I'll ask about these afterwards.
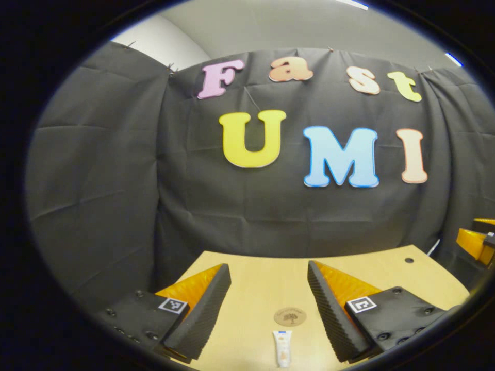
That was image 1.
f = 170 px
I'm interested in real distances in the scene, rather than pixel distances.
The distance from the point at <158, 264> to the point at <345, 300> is 48.3 inches.
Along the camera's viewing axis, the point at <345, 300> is 2.5 inches out.
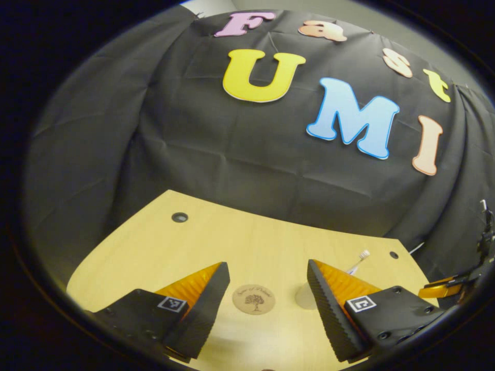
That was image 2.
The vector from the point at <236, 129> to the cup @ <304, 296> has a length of 28.8 inches.
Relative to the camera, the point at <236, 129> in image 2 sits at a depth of 27.7 inches.
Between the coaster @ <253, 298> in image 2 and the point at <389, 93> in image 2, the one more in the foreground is the coaster @ <253, 298> in image 2.
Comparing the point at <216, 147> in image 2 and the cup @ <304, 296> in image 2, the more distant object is the point at <216, 147> in image 2.
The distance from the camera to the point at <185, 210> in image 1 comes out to 38.3 inches.
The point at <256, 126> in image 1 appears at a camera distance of 35.6 inches.
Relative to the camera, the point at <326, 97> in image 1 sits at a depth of 29.7 inches.
